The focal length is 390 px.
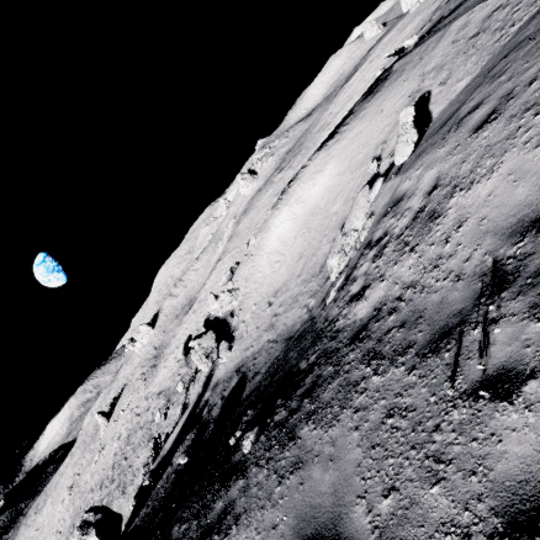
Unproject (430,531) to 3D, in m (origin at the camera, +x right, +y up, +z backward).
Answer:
(1.25, -1.99, -3.18)

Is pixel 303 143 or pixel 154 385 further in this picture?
pixel 154 385

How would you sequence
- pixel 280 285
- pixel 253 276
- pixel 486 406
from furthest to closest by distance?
pixel 253 276 → pixel 280 285 → pixel 486 406

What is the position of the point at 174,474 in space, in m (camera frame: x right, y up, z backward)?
(-3.14, -6.70, -13.97)

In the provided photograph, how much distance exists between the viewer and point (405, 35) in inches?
980

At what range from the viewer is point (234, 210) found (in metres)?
64.7

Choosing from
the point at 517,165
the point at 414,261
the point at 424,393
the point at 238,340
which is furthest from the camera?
the point at 238,340

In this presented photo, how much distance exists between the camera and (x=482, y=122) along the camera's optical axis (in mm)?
6330

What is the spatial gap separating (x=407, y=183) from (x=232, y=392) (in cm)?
954

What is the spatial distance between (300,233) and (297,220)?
1277mm

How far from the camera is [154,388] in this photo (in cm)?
4397

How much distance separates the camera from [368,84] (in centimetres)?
2636

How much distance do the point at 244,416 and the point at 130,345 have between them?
62775 mm

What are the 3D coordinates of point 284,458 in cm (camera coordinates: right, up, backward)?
(23, -278, -621)

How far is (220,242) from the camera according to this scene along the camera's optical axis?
2356 inches

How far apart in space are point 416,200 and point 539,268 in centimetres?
348

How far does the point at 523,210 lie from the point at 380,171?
24.3ft

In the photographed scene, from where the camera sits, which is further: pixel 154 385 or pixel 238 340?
pixel 154 385

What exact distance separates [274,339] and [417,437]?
9.90 metres

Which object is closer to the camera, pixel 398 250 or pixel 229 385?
pixel 398 250

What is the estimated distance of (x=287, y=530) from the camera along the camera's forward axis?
4.92 meters

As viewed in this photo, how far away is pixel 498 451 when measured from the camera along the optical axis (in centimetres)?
305

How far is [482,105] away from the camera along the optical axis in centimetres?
681
